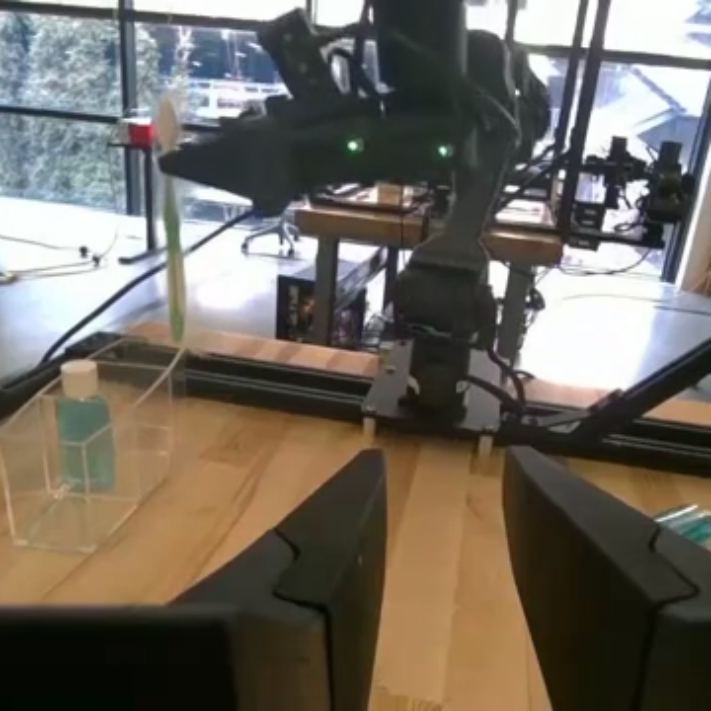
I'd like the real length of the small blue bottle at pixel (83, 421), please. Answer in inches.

3.6 inches, roughly.

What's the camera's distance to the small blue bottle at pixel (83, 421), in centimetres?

The camera is 42.8 centimetres from the small blue bottle at pixel (83, 421).

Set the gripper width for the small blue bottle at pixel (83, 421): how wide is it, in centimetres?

Best guess: 3.3 centimetres.

